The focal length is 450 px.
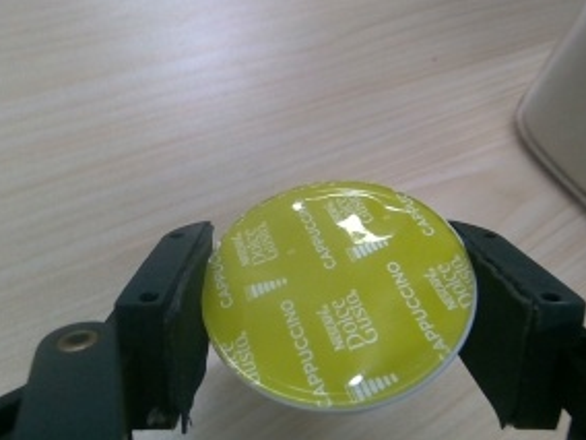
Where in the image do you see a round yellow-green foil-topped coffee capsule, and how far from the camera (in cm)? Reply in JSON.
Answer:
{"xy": [337, 292], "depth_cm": 7.6}

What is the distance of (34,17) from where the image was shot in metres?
0.23

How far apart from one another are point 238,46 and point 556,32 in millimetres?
199

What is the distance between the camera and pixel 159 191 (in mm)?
176

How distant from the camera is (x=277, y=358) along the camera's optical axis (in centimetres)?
7.0

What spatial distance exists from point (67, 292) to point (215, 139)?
86 mm

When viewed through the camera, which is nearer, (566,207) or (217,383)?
(217,383)

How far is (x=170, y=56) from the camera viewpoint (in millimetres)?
221

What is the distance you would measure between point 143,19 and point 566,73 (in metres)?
0.20

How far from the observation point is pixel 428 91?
230 millimetres

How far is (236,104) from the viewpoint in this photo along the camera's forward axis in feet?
0.68

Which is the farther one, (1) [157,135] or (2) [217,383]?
(1) [157,135]

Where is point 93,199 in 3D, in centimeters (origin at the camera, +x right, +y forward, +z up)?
(-7.7, 17.0, 0.8)

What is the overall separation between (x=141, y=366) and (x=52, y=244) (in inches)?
4.37

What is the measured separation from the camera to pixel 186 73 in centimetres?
21.6

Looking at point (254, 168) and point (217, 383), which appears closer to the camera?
point (217, 383)

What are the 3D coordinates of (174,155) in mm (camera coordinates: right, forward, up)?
(-49, 186, 27)

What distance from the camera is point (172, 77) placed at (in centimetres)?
21.2
